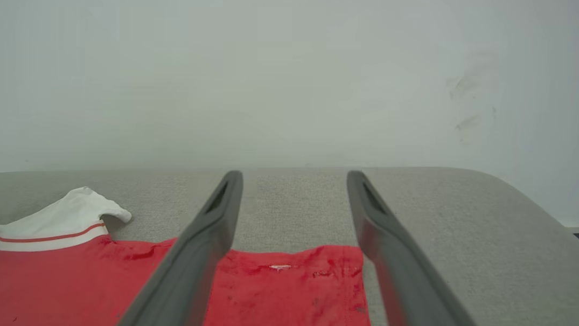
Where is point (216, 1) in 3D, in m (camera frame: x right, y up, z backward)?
(-0.138, 0.302, -0.490)

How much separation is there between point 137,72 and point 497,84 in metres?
0.76

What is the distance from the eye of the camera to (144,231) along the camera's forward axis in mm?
309

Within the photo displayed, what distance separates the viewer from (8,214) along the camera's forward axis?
1.146 ft

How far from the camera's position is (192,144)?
0.62m

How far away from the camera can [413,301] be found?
0.202 feet

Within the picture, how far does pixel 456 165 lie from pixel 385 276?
656 millimetres

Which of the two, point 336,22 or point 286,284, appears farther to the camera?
point 336,22

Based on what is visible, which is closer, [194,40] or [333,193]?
[333,193]

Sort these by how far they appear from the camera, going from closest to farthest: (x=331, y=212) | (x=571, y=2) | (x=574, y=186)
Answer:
(x=331, y=212) < (x=571, y=2) < (x=574, y=186)

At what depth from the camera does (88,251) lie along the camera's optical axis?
0.917 feet

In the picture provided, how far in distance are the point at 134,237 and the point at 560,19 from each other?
801mm

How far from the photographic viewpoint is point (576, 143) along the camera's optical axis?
574 mm

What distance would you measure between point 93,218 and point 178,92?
33.9 centimetres

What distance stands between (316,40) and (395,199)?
0.34m

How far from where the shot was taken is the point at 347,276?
0.23 metres

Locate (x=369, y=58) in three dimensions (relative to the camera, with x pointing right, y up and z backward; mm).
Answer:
(159, 208, -522)

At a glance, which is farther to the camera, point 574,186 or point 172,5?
point 574,186

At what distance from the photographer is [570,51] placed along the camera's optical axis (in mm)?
492

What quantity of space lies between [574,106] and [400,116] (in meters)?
0.38

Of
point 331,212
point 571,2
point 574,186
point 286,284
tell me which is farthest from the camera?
point 574,186

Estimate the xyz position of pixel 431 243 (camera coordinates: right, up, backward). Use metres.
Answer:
(0.153, -0.087, -0.281)

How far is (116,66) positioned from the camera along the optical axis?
553 millimetres
